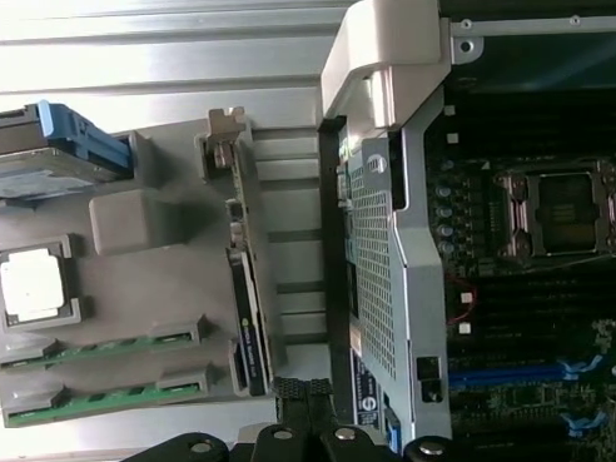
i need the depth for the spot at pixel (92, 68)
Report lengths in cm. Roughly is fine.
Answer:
37 cm
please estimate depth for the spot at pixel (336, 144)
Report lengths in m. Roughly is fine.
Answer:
0.36 m
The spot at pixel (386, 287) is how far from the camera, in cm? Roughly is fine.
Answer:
25 cm
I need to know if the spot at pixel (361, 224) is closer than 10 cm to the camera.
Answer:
nope
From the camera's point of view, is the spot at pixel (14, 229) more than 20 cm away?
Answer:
yep
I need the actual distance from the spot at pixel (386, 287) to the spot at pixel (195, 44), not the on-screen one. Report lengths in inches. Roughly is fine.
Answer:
10 in
